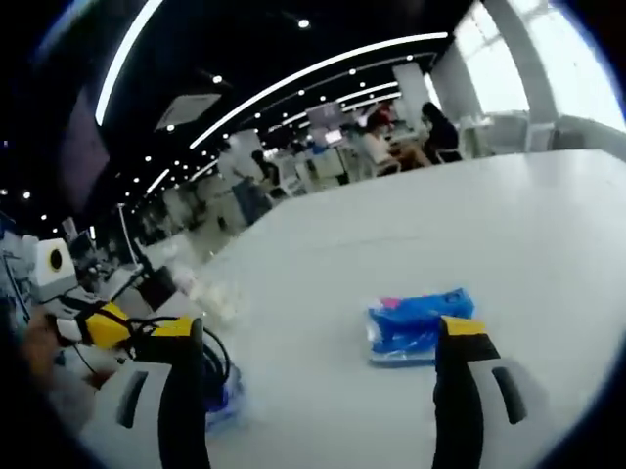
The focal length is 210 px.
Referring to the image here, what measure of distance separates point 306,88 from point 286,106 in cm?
79.2

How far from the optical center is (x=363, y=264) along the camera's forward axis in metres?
0.40

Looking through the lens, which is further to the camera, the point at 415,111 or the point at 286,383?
the point at 415,111

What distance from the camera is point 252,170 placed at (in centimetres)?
334.1

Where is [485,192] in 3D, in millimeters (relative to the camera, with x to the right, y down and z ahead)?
(484, -108, 446)

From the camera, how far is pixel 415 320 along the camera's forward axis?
0.679ft

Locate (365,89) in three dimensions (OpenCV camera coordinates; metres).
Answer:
(1.315, -3.875, 4.633)

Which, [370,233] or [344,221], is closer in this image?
[370,233]

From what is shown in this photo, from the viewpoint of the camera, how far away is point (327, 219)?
2.296ft

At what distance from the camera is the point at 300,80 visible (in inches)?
158.85

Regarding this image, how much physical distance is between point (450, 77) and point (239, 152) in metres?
5.02

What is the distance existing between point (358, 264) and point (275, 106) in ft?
18.07

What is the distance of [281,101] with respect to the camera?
444.1 centimetres

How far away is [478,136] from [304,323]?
9.945ft

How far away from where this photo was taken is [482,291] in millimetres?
215

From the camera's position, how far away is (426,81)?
3911mm

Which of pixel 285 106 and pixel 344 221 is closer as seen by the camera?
pixel 344 221
